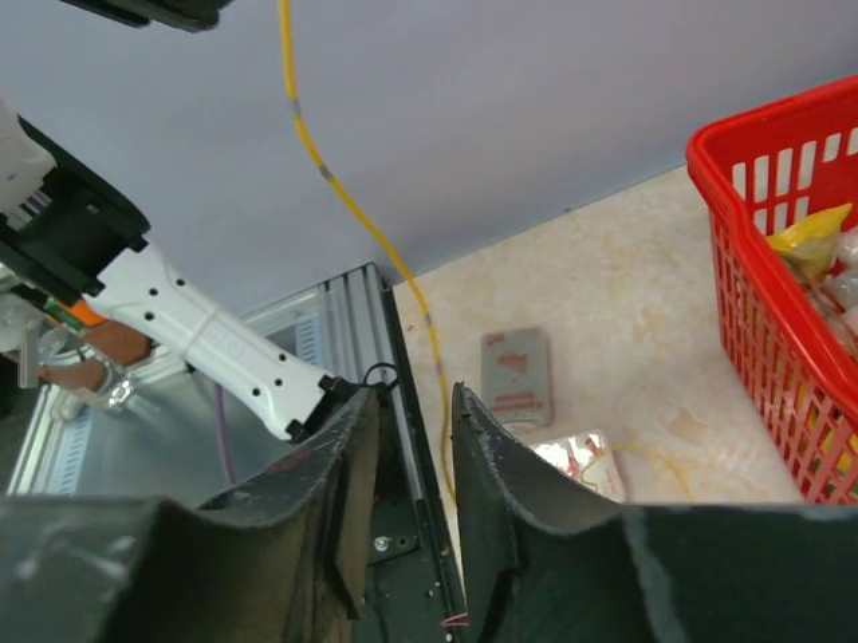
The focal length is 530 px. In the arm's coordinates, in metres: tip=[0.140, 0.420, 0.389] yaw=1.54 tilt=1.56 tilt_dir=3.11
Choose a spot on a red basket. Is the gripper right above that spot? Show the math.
Red basket: pixel (772, 164)
Spot straight below the gripper: (562, 629)
Gap right in the picture ≈ 0.214 m
Gap up in the picture ≈ 0.246 m
Picture right, in the arm's axes = (cos(yaw), sin(yaw)) = (cos(1.54), sin(1.54)) = (0.031, 1.000)
Picture up, in the arm's axes = (-sin(yaw), cos(yaw)) = (-1.000, 0.031)
Move = gap right × picture right + gap up × picture up = 0.214 × (0.031, 1.000) + 0.246 × (-1.000, 0.031) = (-0.239, 0.222) m
New position = tip + move = (0.140, 0.420) + (-0.239, 0.222) = (-0.099, 0.642) m
Distance to move = √((-0.239)² + 0.222²) = 0.326 m
Lined up (within 0.02 m)? 0.326 ≥ 0.02, so no
